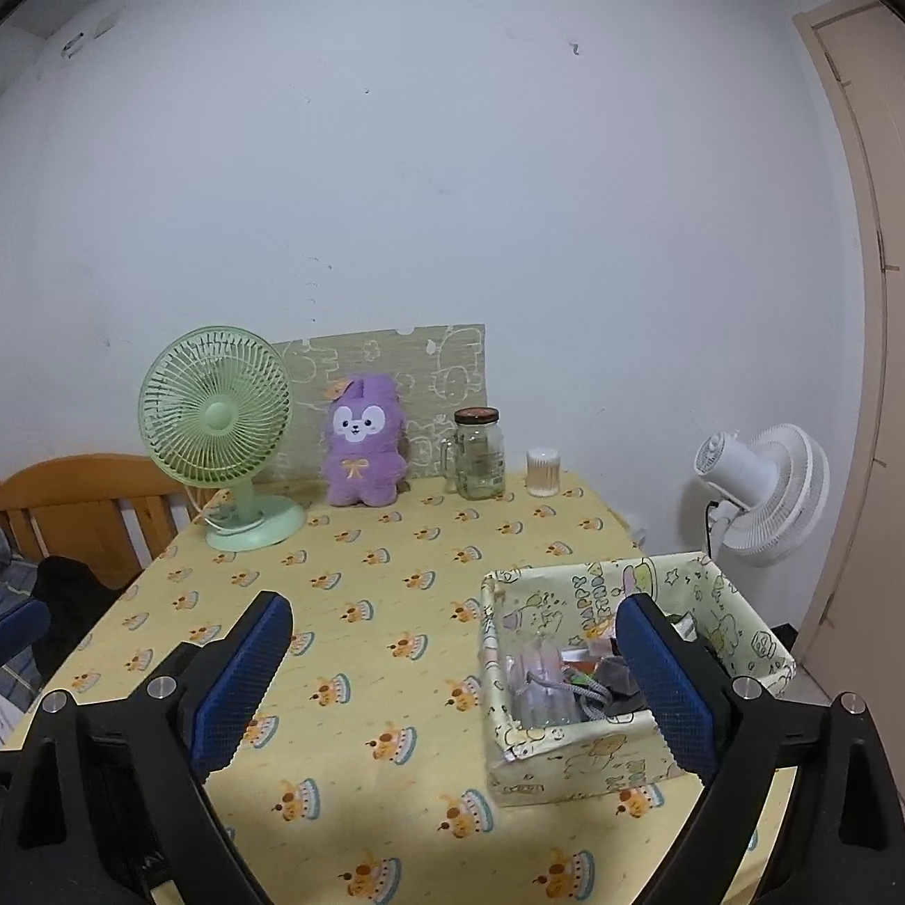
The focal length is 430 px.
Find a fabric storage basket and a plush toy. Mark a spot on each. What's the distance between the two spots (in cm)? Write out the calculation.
Fabric storage basket: pixel (569, 604), depth ≈ 32.8 cm
Plush toy: pixel (365, 466), depth ≈ 68.2 cm
Offset in the image plane ≈ 26.5 cm
Depth offset = 68.2 − 32.8 = 35.4 cm
Total distance = √(offset in the image plane² + depth offset²) = √(26.5² + 35.4²) = 44.2 cm
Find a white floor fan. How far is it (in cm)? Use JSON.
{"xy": [775, 479], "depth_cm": 63.3}
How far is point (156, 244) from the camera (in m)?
0.61
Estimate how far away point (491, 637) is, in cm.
25.8
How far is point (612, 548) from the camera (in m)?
0.53
